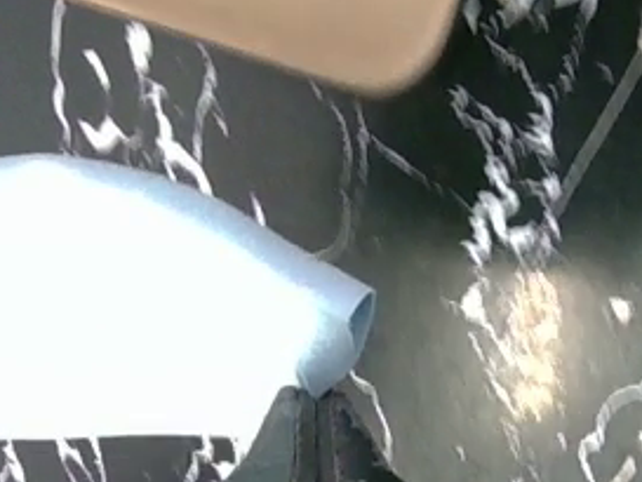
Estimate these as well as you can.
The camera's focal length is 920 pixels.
Find the depth of the cloth at column 83, row 299.
[1] 2.4 inches
[2] 6.7 inches
[3] 4.8 inches
[4] 3.4 inches
2
How far into the scene is the spot at pixel column 8, row 17, counting from the camera?
[1] 11.6 inches
[2] 7.7 inches
1
20 inches: is the spot at pixel column 457, row 163 farther than that from the camera?
[1] Yes
[2] No
2
What distance separates the spot at pixel column 328, row 436 from the camera?
[1] 4.6 inches
[2] 1.3 inches
[3] 2.4 inches
1
From the camera, how far is the spot at pixel column 582, row 330?
[1] 59.6 inches
[2] 31.3 inches
[3] 8.6 inches
[4] 16.4 inches
3
Estimate the distance from the camera to the spot at pixel column 391, row 372.
[1] 10.0 inches
[2] 14.4 inches
1
please estimate depth for the spot at pixel column 353, row 238
[1] 6.3 inches
[2] 23.7 inches
[3] 9.8 inches
[4] 15.2 inches
3
the depth at the spot at pixel column 226, row 168?
[1] 39.6 inches
[2] 10.4 inches
[3] 20.3 inches
2
